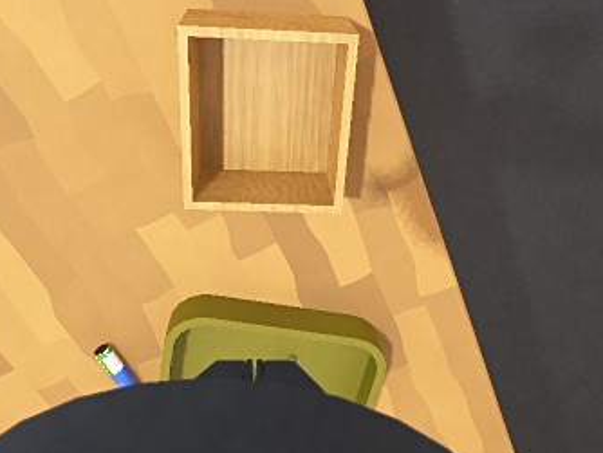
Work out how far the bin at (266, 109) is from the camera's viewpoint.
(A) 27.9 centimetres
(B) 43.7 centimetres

B

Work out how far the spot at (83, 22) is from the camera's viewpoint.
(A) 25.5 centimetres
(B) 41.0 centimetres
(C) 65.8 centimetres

B

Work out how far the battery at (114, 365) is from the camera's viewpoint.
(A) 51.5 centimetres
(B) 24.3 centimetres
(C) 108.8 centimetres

A

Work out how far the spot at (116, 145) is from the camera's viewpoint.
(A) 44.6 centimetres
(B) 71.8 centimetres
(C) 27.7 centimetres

A

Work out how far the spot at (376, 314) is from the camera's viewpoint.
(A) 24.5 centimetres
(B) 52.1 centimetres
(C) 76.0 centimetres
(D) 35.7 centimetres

B

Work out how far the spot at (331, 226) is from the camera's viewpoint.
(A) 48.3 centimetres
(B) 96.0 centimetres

A

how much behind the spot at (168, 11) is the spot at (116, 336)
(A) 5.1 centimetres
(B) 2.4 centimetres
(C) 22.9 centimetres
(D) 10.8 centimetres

D

